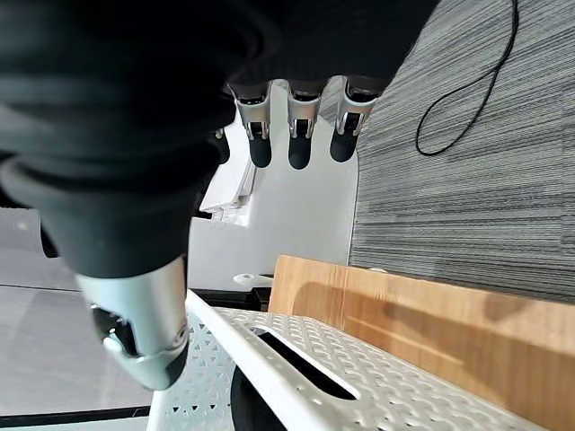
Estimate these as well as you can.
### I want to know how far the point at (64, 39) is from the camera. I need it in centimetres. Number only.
3.6

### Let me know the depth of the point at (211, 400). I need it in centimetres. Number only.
27.7

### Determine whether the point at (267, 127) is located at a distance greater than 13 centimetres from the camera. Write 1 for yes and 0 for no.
1

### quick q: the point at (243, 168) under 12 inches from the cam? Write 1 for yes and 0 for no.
0

